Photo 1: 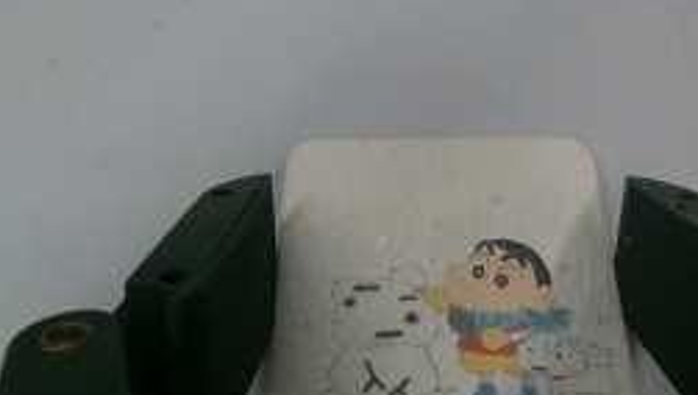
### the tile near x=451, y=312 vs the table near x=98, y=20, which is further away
the table

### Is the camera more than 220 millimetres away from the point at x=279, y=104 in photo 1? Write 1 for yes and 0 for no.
0

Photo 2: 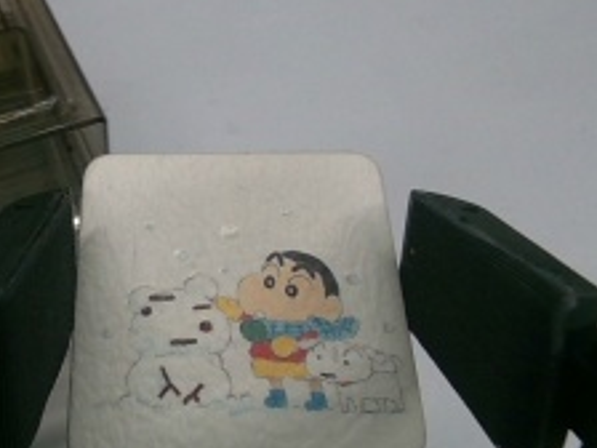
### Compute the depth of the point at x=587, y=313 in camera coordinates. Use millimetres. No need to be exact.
76 millimetres

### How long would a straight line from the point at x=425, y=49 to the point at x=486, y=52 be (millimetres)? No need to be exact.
36 millimetres

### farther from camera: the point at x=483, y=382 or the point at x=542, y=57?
the point at x=542, y=57

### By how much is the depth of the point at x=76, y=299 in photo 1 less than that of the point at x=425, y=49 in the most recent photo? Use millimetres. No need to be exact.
240 millimetres

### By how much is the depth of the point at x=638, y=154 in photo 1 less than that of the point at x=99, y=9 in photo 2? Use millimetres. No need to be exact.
195 millimetres

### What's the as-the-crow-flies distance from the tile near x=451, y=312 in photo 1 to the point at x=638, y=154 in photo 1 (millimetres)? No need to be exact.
51 millimetres

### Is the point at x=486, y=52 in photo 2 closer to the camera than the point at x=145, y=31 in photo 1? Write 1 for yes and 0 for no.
0

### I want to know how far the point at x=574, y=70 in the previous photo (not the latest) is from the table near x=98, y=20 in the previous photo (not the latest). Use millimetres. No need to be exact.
94 millimetres

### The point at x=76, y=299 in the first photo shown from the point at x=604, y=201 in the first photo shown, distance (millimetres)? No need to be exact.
89 millimetres

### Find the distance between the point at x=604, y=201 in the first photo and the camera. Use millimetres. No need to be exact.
103 millimetres

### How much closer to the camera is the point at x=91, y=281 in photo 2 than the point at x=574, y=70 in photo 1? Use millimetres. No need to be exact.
26 millimetres

